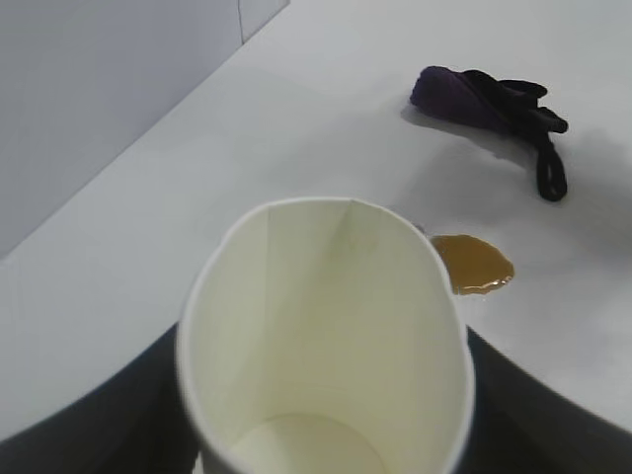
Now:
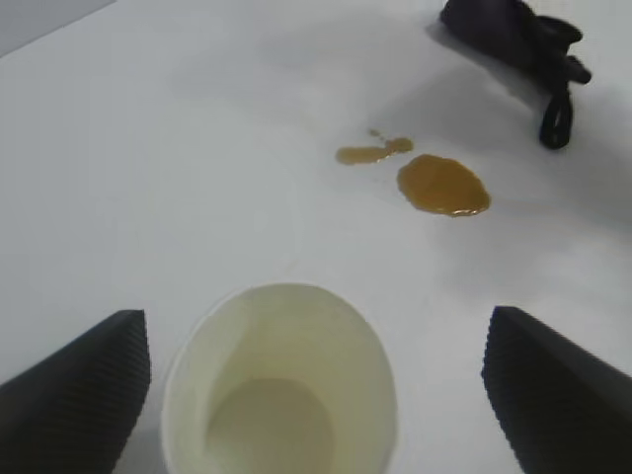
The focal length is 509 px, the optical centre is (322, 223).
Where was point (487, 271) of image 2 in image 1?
[532, 341]
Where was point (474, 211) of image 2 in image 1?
[502, 281]
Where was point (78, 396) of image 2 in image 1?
on the gripper
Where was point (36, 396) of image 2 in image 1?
on the gripper
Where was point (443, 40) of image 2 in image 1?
[420, 121]
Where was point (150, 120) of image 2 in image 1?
[170, 269]
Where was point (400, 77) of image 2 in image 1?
[391, 166]
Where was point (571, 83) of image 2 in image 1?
[551, 135]
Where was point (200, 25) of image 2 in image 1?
[194, 163]
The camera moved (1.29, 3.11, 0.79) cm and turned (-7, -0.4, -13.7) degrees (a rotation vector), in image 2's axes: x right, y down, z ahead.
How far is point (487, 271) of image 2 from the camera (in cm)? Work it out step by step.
Same point in image 1: (532, 341)
Lens distortion: small
Without the rotation = (532, 341) rotated by (7, 0.4, 13.7) degrees = (505, 323)
Parallax in y = 323 - 271 = 52 px
Pixels from centre = 323 - 223 = 100 px
Depth = (focal length * move down - pixels from centre * move ahead) / parallax = (509 * 3.11 - 100 * 0.79) / 52 = (1582.99 - 79) / 52 = 1503.99 / 52 = 28.9 cm
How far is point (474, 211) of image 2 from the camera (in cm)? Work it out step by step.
Same point in image 1: (502, 281)
Lens distortion: small
Without the rotation = (502, 281) rotated by (7, 0.4, 13.7) degrees = (493, 260)
Parallax in y = 260 - 211 = 49 px
Pixels from centre = 260 - 223 = 37 px
Depth = (focal length * move down - pixels from centre * move ahead) / parallax = (509 * 3.11 - 37 * 0.79) / 49 = (1582.99 - 29.23) / 49 = 1553.76 / 49 = 31.7 cm
